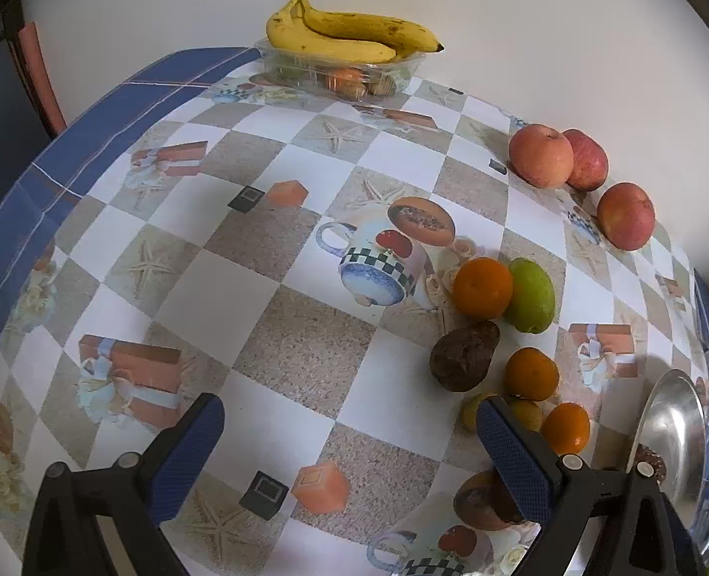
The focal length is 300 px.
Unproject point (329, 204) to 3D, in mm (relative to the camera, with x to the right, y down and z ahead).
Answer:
(-18, -62, 221)

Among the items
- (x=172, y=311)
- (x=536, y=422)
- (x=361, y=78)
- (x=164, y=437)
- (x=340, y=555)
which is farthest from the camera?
(x=361, y=78)

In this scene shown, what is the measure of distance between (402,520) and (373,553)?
0.085 feet

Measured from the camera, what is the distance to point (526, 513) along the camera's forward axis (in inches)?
2.35

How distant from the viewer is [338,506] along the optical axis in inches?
5.18

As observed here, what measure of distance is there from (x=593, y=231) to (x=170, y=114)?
502mm

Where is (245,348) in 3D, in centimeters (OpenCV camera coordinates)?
(-6.4, 3.5, 16.7)

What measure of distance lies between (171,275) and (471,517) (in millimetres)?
250

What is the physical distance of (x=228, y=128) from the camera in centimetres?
25.6

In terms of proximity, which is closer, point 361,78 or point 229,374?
point 229,374

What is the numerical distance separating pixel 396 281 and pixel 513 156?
20.0 cm

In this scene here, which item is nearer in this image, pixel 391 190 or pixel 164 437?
pixel 164 437

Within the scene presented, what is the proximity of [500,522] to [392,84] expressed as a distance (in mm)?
410

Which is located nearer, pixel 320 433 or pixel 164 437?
pixel 164 437

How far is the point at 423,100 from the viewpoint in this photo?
32.5 cm

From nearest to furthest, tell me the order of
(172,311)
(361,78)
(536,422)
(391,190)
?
(536,422) → (172,311) → (391,190) → (361,78)

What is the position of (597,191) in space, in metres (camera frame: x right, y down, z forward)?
(0.332, -0.138, 0.302)

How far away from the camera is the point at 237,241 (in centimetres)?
20.0

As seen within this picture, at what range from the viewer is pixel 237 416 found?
0.148 m

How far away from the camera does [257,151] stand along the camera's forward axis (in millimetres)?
241

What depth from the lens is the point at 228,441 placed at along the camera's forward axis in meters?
0.141

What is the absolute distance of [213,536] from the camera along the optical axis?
11.2 cm

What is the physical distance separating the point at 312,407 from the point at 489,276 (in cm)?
12.8
